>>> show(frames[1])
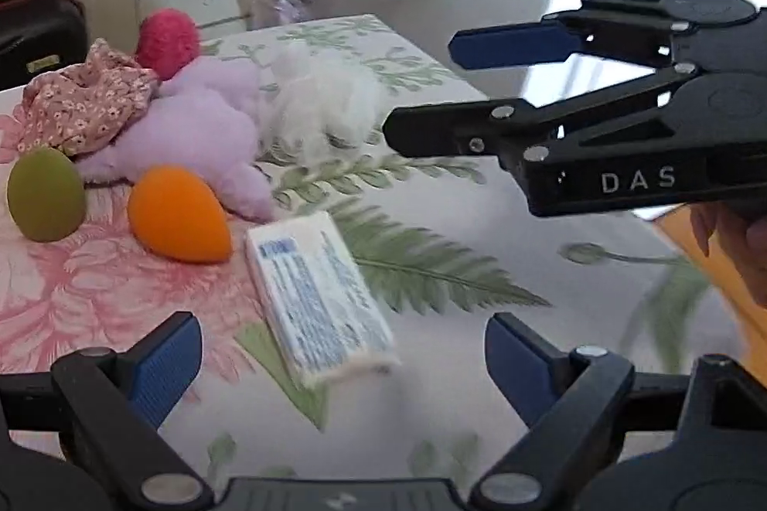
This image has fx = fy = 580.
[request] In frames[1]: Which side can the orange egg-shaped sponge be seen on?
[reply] Left
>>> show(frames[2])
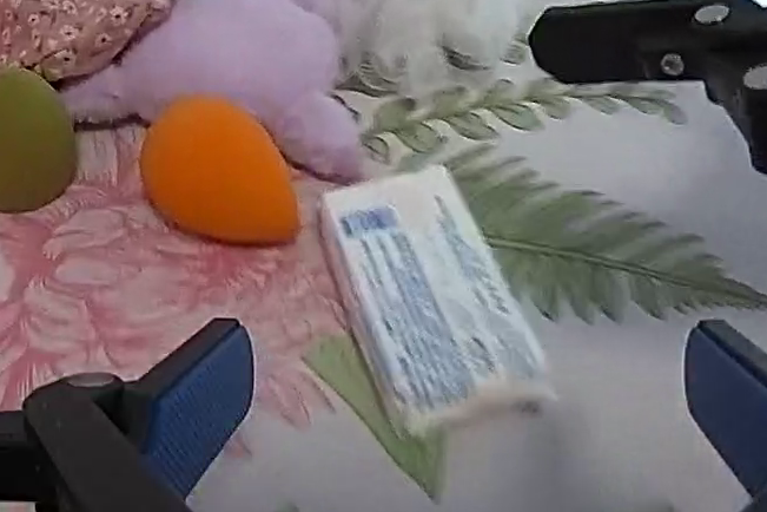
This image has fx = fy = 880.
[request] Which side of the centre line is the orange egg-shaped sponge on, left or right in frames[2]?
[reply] Left
